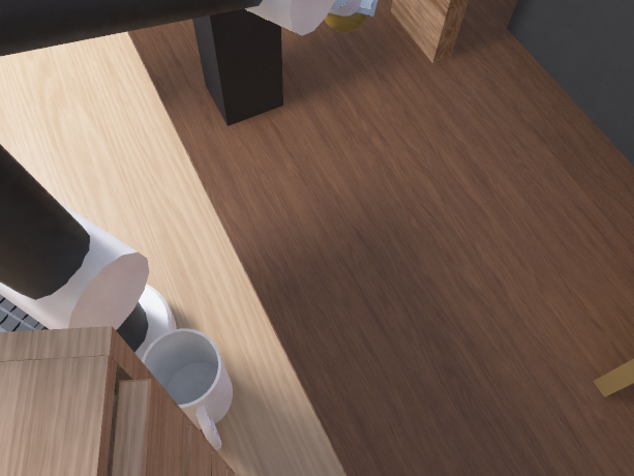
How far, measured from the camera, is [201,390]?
2.111 feet

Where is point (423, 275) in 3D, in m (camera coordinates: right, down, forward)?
(0.304, 0.108, 1.649)

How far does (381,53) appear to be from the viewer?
2060 mm

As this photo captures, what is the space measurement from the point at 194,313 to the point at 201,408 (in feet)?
0.552

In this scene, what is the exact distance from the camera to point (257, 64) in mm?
1713

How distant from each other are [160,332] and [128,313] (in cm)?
11.3

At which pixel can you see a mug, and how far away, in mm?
[191, 377], 650 mm

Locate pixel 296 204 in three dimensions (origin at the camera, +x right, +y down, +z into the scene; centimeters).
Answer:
(-6.4, -10.2, 174.9)

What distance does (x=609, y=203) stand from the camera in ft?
5.862

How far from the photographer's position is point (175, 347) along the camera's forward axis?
0.595 m

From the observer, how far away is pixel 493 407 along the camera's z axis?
147.8 centimetres

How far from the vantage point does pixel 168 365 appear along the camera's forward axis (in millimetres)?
618

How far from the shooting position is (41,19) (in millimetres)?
299
